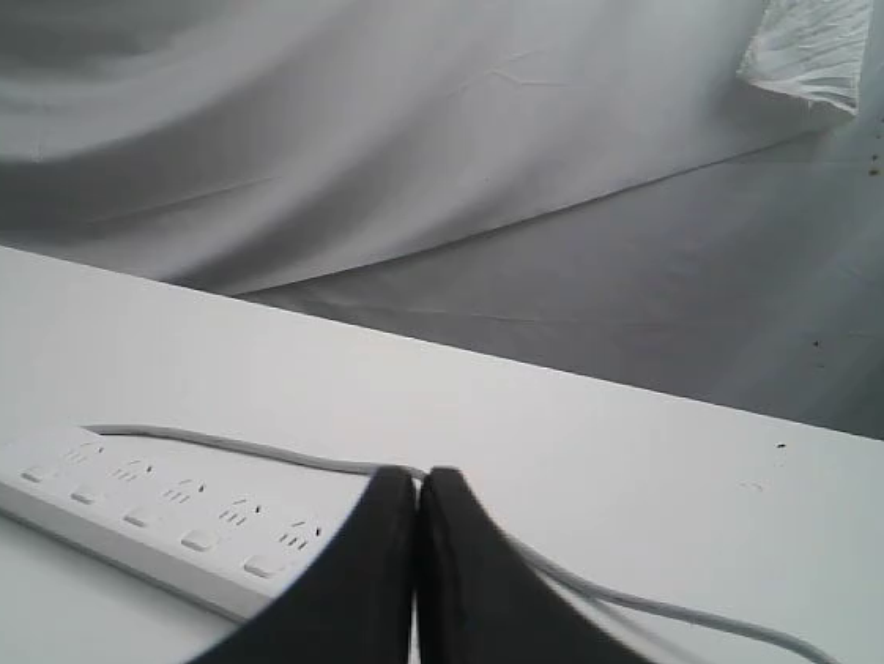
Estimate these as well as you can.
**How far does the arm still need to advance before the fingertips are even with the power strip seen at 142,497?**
About 29.3 cm.

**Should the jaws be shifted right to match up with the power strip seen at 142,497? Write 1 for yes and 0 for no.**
0

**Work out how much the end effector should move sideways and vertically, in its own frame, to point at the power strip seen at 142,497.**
Left 15.1 cm, down 16.6 cm.

